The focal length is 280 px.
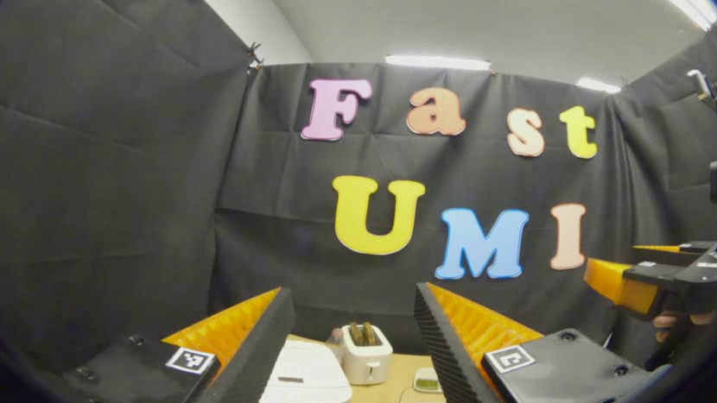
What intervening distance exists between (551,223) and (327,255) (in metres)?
0.983

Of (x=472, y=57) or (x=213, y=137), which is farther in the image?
(x=472, y=57)

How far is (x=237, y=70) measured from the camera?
128.4cm

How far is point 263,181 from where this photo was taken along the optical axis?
124.7cm

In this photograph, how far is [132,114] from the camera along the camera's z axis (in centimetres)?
69.5

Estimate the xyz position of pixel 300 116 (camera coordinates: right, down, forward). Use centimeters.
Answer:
(-29.3, -47.5, 129.3)

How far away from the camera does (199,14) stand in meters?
0.871

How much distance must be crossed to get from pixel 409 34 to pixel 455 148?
2233 millimetres

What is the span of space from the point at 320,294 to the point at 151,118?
3.505ft

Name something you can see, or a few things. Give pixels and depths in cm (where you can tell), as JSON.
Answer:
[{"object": "white chopstick holder", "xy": [365, 355], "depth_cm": 73.1}, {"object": "white rice cooker", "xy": [301, 386]}]

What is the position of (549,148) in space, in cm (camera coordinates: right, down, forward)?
(88.4, -24.5, 102.6)

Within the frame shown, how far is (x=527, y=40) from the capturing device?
80.03 inches

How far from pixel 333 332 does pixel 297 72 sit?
144.1 centimetres

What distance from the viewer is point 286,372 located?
23.89 inches

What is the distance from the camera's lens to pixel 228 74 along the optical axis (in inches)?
47.97

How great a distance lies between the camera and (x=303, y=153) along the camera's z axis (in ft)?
4.126
